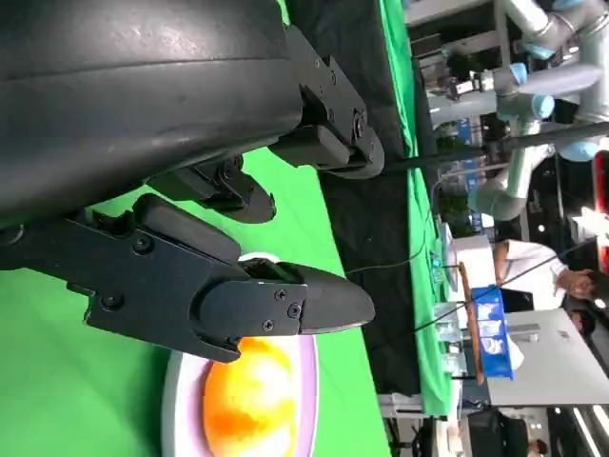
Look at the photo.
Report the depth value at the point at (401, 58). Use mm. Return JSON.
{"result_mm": 876}
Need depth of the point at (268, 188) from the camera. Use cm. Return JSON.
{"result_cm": 37}
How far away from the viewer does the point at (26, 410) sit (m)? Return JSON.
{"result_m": 0.14}
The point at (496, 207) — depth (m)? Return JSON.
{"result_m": 1.48}
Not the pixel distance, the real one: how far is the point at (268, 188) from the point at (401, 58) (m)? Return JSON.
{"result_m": 0.67}
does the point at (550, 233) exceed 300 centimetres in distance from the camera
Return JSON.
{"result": true}
